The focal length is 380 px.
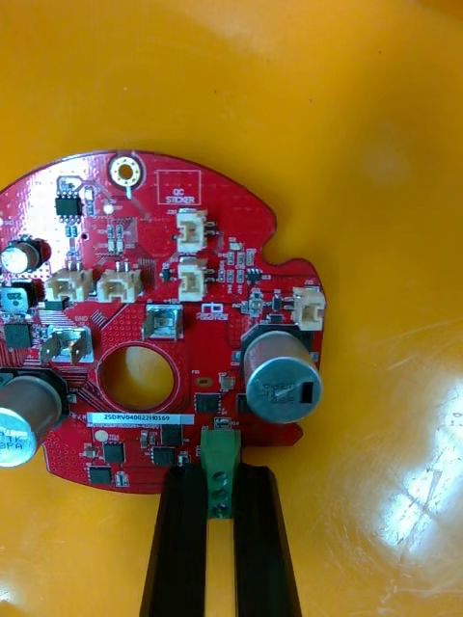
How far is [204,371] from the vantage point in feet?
0.313

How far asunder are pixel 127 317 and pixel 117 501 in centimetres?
6.0

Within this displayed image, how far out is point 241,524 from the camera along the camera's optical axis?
83 millimetres

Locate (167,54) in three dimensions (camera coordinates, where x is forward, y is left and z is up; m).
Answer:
(0.090, 0.013, 0.059)

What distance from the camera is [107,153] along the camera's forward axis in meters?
0.081

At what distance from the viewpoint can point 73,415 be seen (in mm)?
100

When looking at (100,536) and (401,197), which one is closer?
(401,197)

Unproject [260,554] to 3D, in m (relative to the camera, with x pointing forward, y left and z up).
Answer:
(0.076, -0.008, -0.052)

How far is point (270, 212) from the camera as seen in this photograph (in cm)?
8.3

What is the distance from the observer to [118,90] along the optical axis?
0.092 m

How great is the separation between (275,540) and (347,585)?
2.21 inches

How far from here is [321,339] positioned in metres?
0.091

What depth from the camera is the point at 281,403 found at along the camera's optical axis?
0.080 meters

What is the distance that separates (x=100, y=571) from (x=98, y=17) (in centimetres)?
15.4

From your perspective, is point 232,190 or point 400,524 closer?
point 232,190

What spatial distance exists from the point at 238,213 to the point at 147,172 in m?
0.022

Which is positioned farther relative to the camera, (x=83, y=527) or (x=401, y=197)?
(x=83, y=527)

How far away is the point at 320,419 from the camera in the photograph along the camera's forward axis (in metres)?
0.104

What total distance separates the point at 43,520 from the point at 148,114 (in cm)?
12.0

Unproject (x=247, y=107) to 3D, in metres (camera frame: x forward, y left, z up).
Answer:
(0.091, -0.006, 0.046)

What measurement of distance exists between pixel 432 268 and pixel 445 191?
0.062 feet
